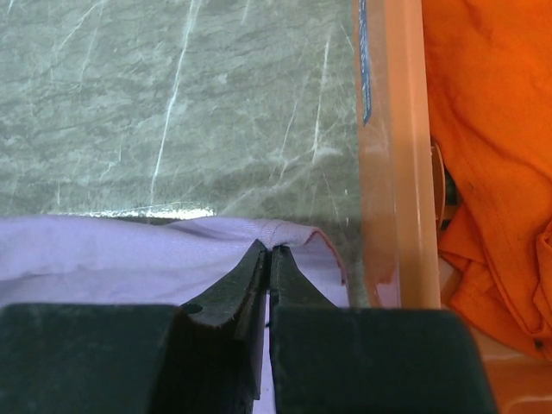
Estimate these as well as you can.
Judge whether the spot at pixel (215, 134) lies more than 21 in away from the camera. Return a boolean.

False

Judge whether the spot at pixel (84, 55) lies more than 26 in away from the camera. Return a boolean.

False

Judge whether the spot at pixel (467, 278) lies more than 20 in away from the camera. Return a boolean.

False

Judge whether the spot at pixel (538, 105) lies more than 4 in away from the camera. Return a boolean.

True

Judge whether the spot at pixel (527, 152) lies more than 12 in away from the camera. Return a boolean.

False

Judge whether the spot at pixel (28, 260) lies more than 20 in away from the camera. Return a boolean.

False

